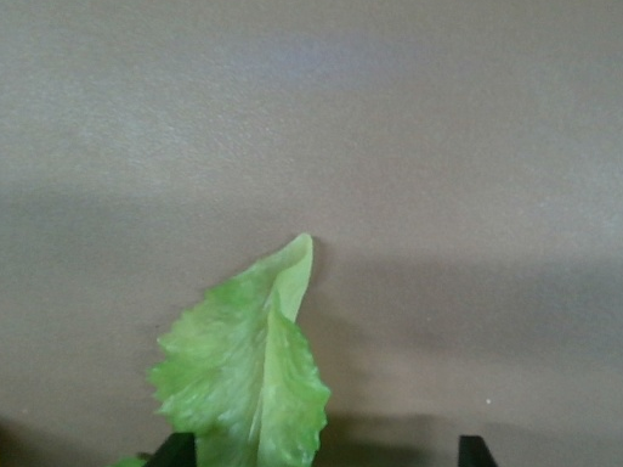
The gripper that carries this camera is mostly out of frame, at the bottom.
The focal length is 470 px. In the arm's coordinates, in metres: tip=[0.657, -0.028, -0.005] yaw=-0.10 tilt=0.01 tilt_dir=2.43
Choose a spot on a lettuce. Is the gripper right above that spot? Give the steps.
Lettuce: pixel (236, 381)
Spot straight below the gripper: (331, 448)
Gap right in the image ≈ -0.029 m
Gap up in the image ≈ 0.028 m
Image right, in the arm's axes = (cos(yaw), sin(yaw)) = (cos(-0.10), sin(-0.10)) = (0.995, -0.100)
Image up, in the arm's axes = (-sin(yaw), cos(yaw)) = (0.100, 0.995)
Move = gap right * image right + gap up * image up = -0.029 * (0.995, -0.100) + 0.028 * (0.100, 0.995) = (-0.026, 0.031) m
New position = tip + move = (0.657, -0.028) + (-0.026, 0.031) = (0.631, 0.003) m
Length of the move = sqrt((-0.026)^2 + 0.031^2) = 0.040 m
Lined up (within 0.02 m)? 0.040 >= 0.02, so no
